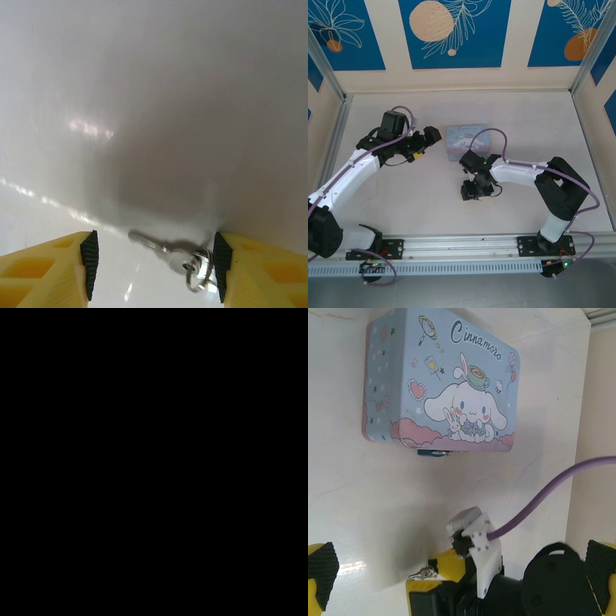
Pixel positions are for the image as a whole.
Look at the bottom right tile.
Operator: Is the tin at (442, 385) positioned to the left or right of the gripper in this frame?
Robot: Should be left.
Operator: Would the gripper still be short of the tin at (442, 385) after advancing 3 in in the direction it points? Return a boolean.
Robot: True
